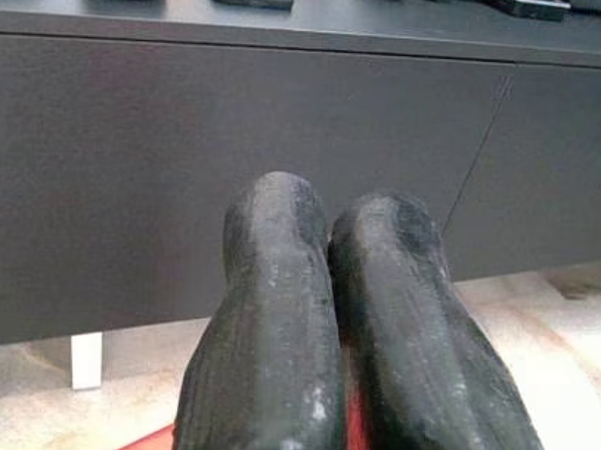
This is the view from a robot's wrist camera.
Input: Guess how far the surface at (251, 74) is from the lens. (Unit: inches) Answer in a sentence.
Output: In camera coordinates, the surface at (251, 74) has a depth of 20.2 in.
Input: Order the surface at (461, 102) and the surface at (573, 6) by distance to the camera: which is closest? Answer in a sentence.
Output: Of the surface at (461, 102) and the surface at (573, 6), the shallower in depth is the surface at (461, 102).
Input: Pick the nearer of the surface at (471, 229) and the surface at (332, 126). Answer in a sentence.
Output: Between the surface at (471, 229) and the surface at (332, 126), the one that comes first in depth is the surface at (332, 126).
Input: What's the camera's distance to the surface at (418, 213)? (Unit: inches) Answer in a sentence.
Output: Relative to the camera, the surface at (418, 213) sits at a depth of 3.6 in.
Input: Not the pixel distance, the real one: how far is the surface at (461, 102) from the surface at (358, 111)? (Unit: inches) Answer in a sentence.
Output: The estimated distance from the surface at (358, 111) to the surface at (461, 102) is 5.1 in.
